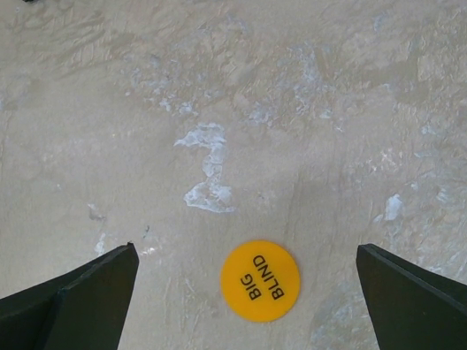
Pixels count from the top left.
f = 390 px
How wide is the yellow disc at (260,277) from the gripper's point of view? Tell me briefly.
For the yellow disc at (260,277), the width is 48 mm.
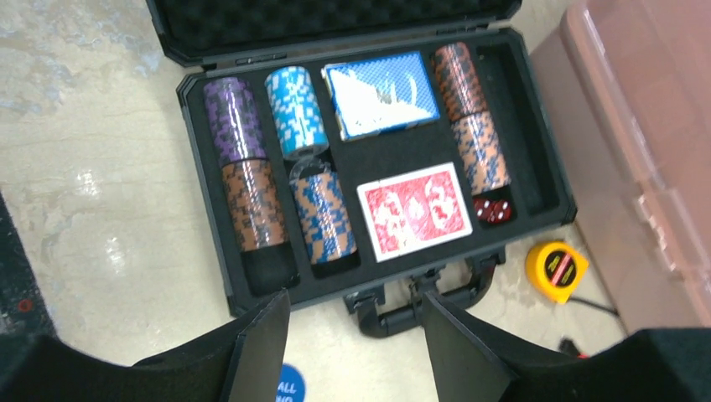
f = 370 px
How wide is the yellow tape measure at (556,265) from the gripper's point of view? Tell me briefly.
For the yellow tape measure at (556,265), the width is 59 mm.
